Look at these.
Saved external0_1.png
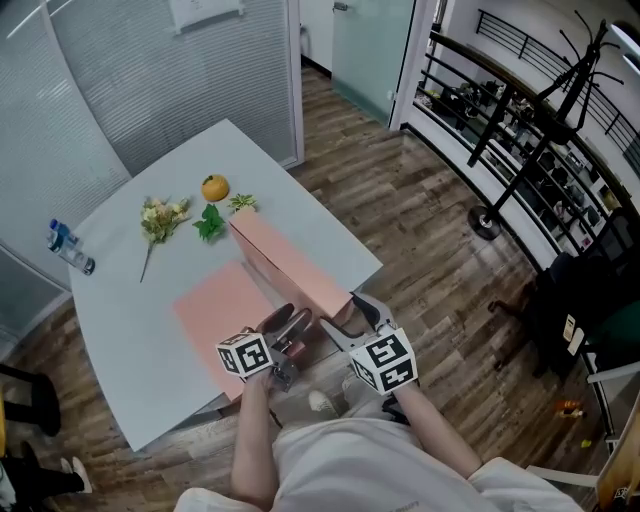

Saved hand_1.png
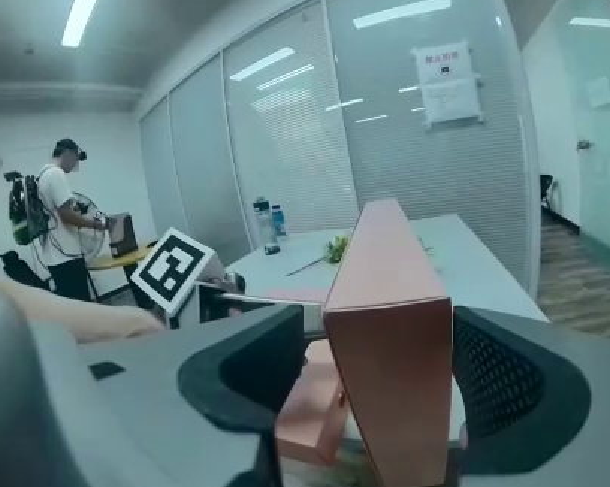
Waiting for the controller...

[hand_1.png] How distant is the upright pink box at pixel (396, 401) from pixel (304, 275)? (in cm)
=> around 67.6 cm
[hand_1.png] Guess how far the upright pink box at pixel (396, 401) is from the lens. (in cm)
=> around 8.9 cm
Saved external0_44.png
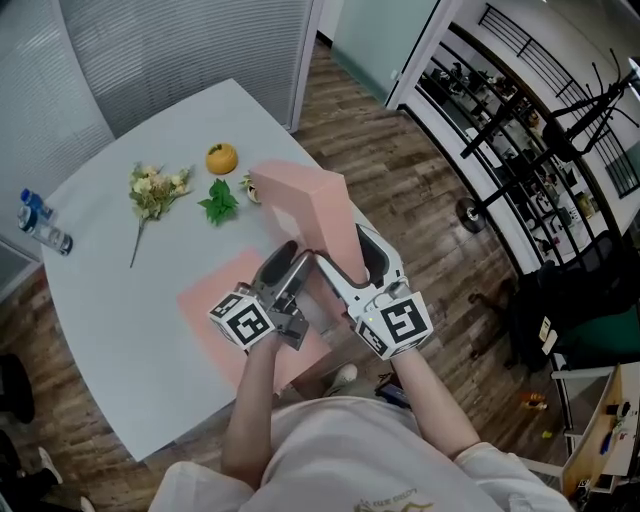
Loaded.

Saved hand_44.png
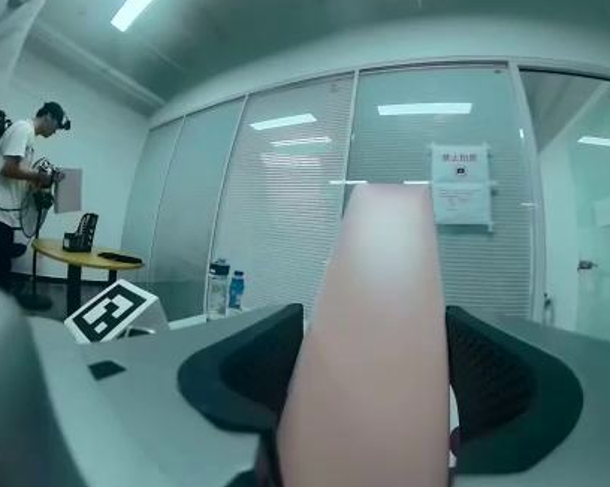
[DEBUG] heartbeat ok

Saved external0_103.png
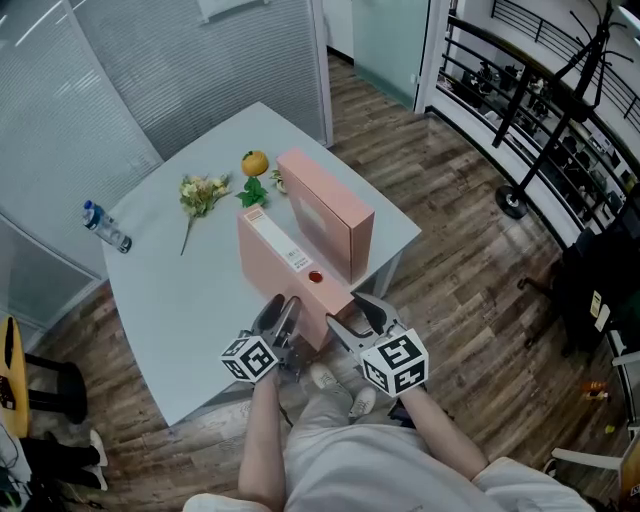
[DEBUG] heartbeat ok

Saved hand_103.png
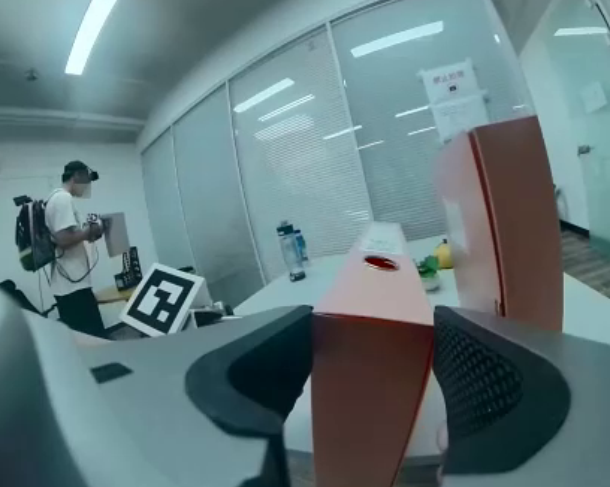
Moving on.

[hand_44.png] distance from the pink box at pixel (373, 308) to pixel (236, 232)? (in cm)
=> around 175.9 cm
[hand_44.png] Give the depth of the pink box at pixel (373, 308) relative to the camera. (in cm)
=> around 9.7 cm
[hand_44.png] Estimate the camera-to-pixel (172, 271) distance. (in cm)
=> around 221.2 cm
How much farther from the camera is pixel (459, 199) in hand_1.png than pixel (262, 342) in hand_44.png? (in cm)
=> 101.6 cm
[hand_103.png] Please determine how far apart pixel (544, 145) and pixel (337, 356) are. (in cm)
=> around 19.7 cm
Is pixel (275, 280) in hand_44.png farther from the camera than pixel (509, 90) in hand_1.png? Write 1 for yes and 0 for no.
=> 1
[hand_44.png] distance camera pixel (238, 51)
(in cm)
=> around 212.1 cm
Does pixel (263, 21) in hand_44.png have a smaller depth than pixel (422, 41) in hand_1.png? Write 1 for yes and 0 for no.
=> 0
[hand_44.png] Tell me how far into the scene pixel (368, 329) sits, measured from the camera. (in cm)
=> around 9.2 cm
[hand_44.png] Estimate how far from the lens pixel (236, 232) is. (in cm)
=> around 176.7 cm
